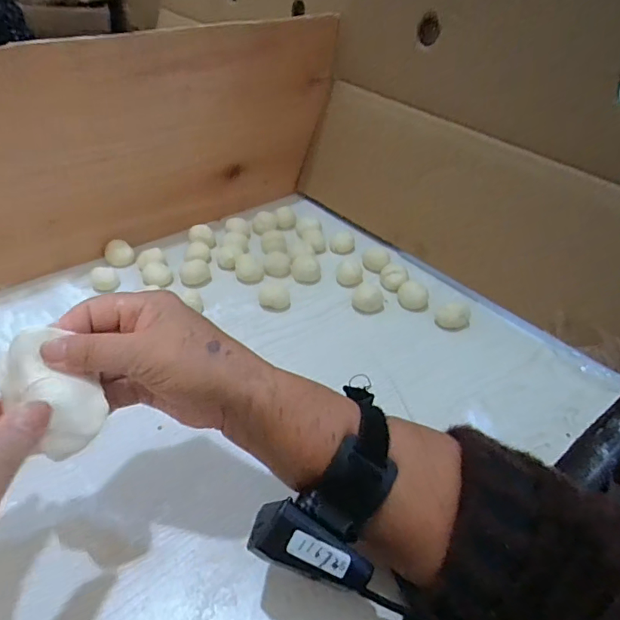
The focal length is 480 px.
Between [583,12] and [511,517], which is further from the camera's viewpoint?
[583,12]

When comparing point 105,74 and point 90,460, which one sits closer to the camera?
point 90,460

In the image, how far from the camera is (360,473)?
27.8 cm

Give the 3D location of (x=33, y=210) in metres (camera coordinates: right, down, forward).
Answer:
(-0.278, -0.100, 0.486)

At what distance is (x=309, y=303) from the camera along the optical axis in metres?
0.523

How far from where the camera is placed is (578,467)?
0.449 m

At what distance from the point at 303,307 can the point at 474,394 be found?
0.628 feet

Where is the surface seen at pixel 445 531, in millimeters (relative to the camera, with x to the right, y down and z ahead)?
(76, 125, 272)

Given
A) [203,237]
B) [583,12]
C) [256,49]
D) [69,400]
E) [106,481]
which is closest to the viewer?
[69,400]

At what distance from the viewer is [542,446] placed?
1.316ft

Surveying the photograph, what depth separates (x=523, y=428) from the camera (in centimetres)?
41.9

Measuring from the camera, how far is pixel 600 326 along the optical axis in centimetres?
47.1

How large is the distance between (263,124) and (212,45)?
11.3 cm

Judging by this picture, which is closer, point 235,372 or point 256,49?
point 235,372

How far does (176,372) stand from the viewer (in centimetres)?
26.9

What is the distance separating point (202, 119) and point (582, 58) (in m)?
0.378

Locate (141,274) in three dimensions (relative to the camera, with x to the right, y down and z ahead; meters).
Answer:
(-0.185, -0.039, 0.532)

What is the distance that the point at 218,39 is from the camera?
48.5 centimetres

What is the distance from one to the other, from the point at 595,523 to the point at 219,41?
51.2 centimetres

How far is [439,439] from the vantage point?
0.310 meters

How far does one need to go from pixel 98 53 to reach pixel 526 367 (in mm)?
493

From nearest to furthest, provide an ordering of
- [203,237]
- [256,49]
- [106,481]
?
[106,481]
[256,49]
[203,237]

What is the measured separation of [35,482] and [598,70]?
0.565 metres
